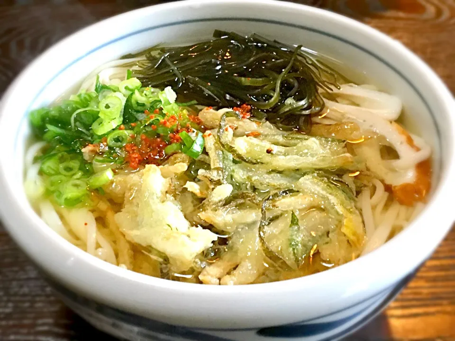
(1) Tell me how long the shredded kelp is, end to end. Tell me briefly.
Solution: At full length, the shredded kelp measures close to 8.8cm.
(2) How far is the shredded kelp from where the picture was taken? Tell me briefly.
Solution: The camera is separated from the shredded kelp by 27.2cm.
